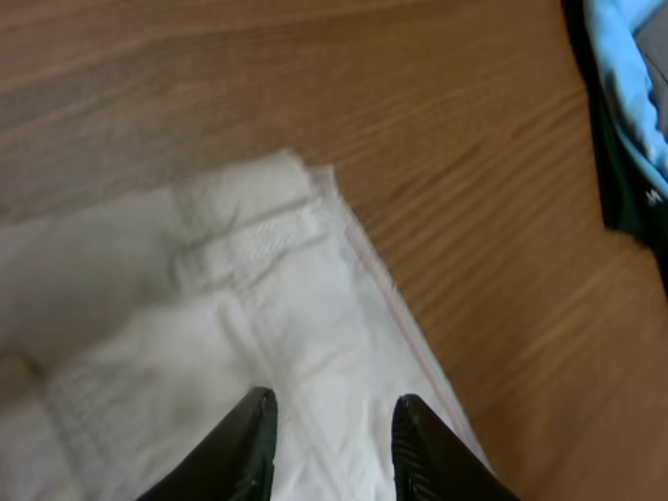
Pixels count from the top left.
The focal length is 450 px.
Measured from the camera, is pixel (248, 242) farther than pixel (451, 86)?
Nope.
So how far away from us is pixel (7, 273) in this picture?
~6.3 in.
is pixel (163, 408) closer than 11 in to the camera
Yep.
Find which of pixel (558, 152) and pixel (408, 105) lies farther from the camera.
Pixel (558, 152).
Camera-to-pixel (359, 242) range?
~9.0 in.
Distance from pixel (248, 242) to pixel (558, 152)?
~9.0 in.
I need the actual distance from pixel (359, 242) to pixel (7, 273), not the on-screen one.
~5.7 in.
